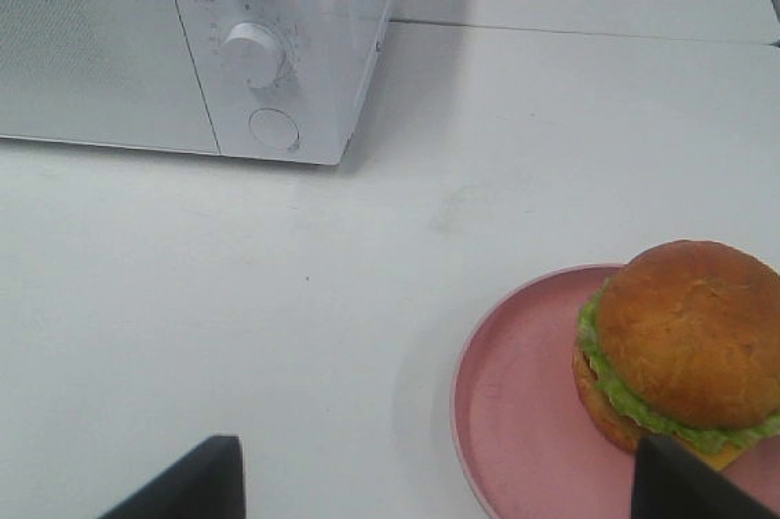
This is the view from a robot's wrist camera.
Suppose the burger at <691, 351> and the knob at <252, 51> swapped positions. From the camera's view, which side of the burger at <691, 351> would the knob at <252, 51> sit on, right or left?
right
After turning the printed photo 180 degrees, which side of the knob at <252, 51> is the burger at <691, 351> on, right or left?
left
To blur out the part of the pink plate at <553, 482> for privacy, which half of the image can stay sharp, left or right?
left
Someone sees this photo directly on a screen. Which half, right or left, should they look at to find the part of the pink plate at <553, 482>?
right
